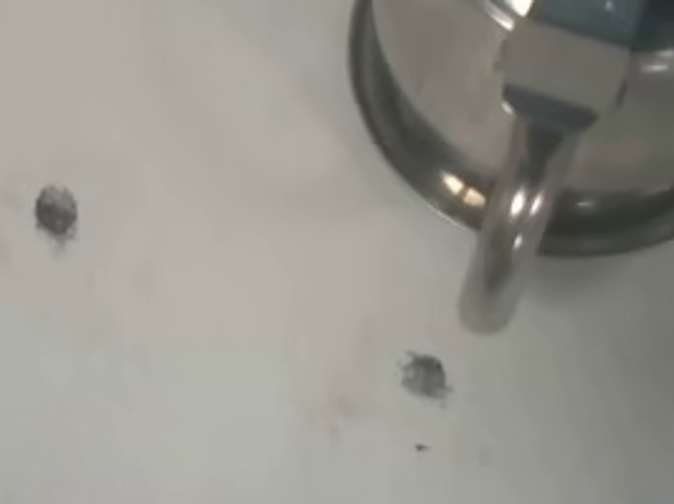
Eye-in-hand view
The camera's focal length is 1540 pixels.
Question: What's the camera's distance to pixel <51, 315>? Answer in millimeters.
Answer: ~326 mm

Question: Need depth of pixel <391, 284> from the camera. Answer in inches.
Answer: ~12.9 in

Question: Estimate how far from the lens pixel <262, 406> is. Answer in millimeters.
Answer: ~321 mm

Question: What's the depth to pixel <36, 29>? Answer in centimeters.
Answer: ~34.4 cm

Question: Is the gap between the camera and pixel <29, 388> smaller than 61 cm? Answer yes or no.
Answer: yes

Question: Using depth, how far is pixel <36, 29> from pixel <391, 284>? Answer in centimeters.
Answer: ~9.9 cm

